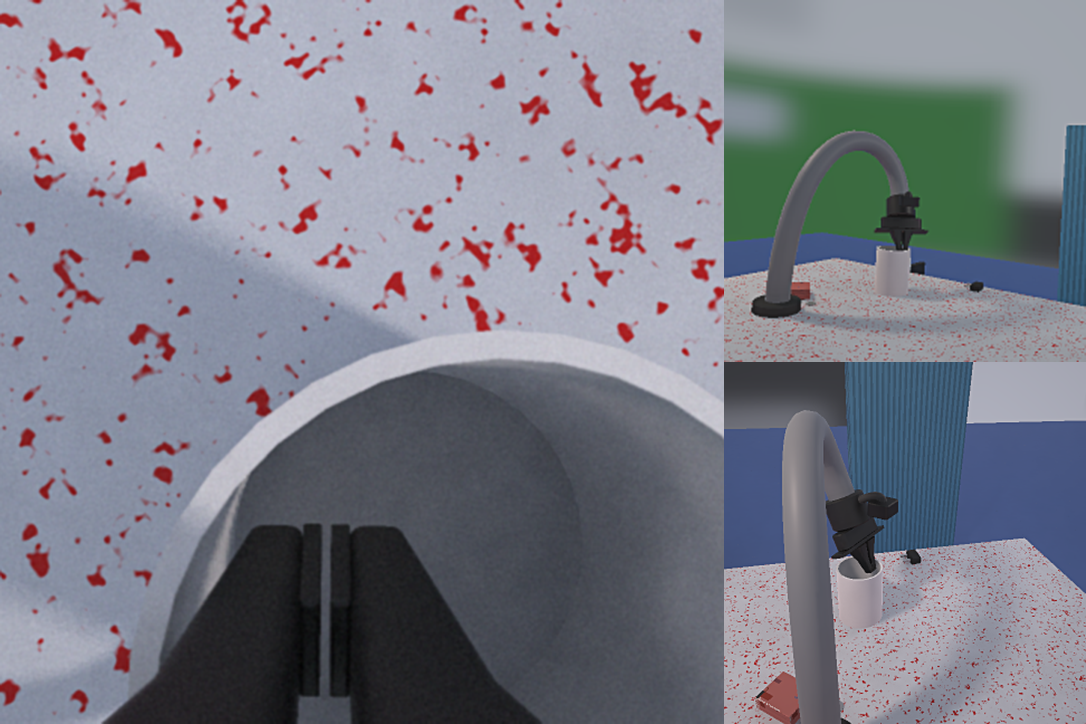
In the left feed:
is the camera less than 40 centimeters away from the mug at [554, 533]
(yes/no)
Yes.
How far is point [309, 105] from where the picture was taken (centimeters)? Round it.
20 centimeters.
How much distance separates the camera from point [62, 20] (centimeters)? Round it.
20 centimeters.
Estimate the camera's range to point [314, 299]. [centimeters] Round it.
20 centimeters.
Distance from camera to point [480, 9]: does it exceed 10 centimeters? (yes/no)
Yes.
